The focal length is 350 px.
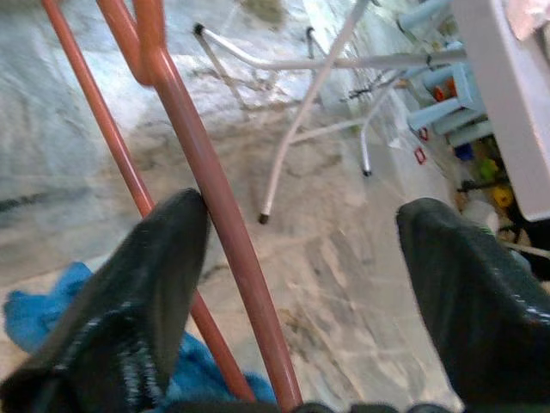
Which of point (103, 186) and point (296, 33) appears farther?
point (296, 33)

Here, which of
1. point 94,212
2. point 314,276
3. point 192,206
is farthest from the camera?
point 314,276

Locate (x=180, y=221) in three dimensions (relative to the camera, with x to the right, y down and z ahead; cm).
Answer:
(-2.2, 0.4, 8.4)

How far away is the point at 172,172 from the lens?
907 millimetres

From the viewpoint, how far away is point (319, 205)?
1203 millimetres

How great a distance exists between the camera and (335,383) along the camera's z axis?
43.03 inches

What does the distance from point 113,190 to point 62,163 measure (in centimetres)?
11.7

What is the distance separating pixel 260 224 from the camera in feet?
3.403

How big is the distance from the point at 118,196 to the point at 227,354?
2.392ft

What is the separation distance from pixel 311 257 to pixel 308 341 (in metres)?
0.252

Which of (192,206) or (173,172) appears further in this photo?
(173,172)

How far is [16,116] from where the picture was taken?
73.6 cm

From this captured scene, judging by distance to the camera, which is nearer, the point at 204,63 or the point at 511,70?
the point at 511,70

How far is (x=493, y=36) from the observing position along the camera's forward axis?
0.408 meters

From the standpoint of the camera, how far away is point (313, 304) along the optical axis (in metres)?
1.101

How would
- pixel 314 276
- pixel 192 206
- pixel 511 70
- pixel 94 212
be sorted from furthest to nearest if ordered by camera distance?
pixel 314 276
pixel 94 212
pixel 511 70
pixel 192 206

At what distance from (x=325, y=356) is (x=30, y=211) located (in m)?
0.882

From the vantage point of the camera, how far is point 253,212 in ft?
3.371

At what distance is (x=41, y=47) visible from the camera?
78.9 centimetres

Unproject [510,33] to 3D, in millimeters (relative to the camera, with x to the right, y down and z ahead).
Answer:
(274, -197, 407)

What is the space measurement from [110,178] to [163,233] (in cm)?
82.7

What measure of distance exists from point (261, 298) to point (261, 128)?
1036 millimetres

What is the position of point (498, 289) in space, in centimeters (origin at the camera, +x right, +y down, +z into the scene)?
(3.9, 1.5, 6.0)
